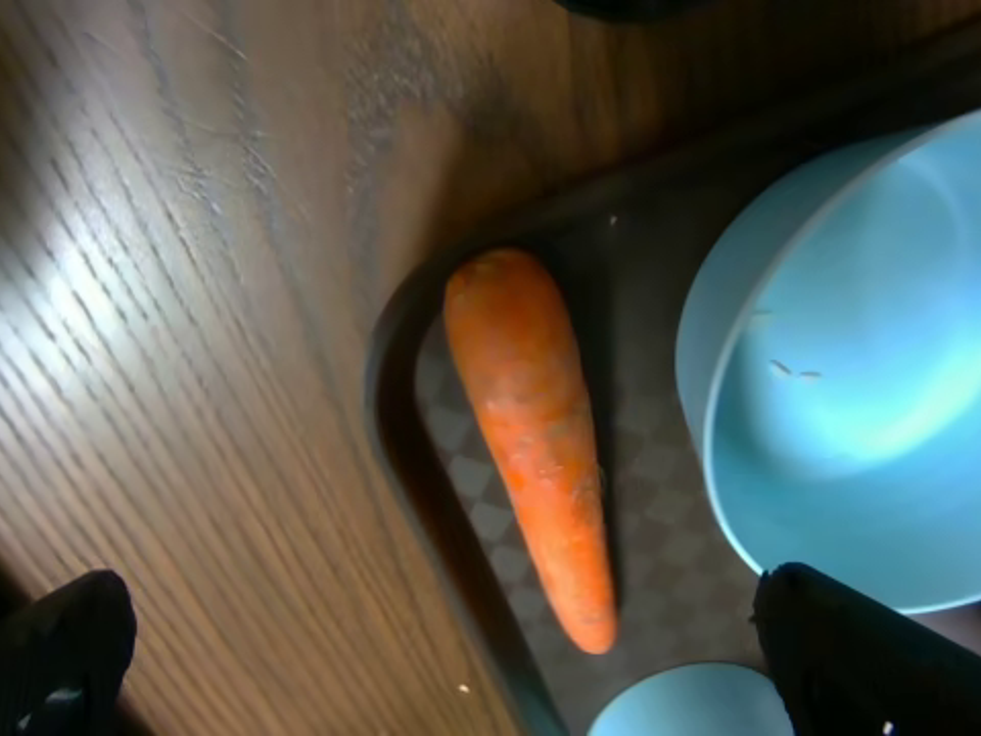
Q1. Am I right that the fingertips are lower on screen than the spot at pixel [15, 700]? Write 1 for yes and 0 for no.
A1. 0

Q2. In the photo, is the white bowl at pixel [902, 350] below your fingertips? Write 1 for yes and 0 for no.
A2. 0

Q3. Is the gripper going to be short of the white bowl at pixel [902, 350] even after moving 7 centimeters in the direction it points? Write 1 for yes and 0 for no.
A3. 1

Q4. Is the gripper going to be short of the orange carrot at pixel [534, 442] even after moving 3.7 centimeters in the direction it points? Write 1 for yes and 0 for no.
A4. 1

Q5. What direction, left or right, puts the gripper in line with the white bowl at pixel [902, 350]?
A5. right

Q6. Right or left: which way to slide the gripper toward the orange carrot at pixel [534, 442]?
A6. right

